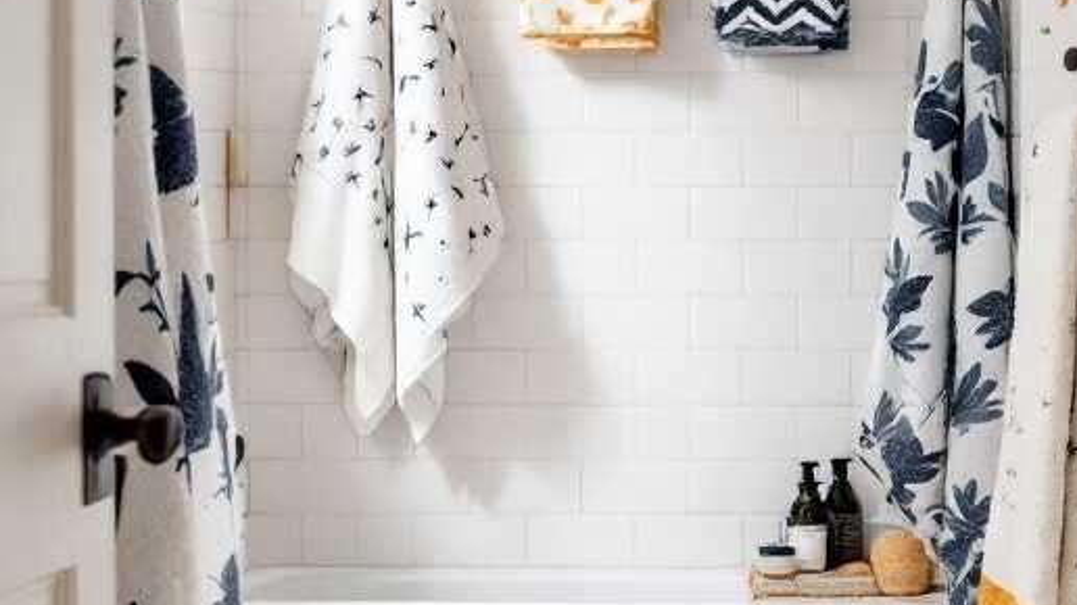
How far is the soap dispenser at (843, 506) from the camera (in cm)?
425.6
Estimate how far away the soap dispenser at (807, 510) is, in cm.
420.3
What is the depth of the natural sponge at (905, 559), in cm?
408.2
